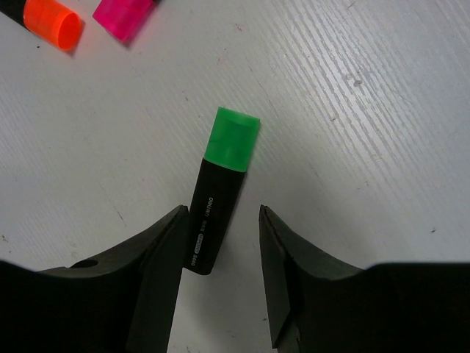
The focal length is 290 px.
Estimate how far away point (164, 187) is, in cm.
19.7
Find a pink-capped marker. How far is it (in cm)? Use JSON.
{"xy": [121, 16], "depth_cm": 17.5}
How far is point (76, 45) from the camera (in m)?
0.20
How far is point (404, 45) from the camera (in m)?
0.15
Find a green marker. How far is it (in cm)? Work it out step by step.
Position in the image: (229, 151)
Edges: (191, 270), (240, 113)
Apparent size = √((240 − 191)² + (270 − 113)²) = 164 px
True size ≈ 10.4 cm
Depth = focal length × true size / apparent size = 290 × 10.4 / 164 = 18.4 cm
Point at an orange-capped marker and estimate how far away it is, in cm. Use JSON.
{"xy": [48, 18], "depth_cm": 18.5}
